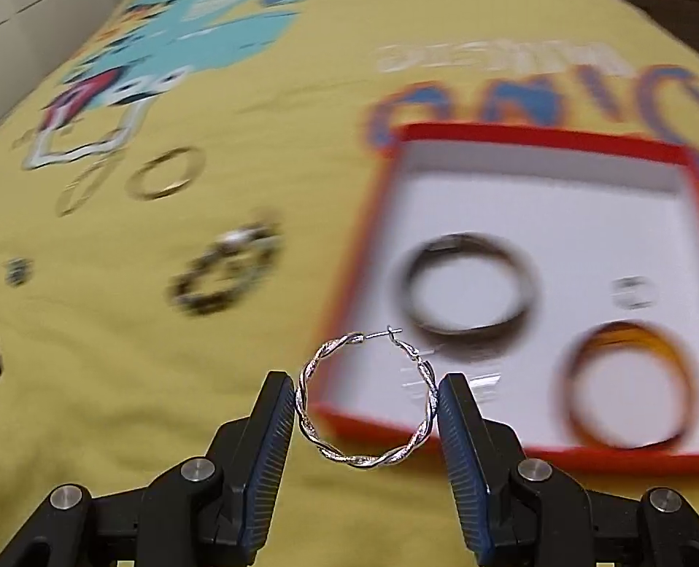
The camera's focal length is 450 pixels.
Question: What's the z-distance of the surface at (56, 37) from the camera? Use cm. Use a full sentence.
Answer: The depth of the surface at (56, 37) is 128.3 cm.

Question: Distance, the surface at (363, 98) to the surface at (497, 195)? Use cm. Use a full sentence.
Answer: A straight line from the surface at (363, 98) to the surface at (497, 195) would be 18.1 cm long.

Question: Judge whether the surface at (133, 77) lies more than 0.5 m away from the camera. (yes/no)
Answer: Yes.

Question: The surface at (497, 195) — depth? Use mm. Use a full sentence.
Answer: The surface at (497, 195) lies at roughly 282 mm from the camera.

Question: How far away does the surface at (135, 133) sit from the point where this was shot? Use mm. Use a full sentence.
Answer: Measured from the camera, the surface at (135, 133) is 456 mm away.

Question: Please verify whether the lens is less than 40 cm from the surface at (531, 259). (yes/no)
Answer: Yes.

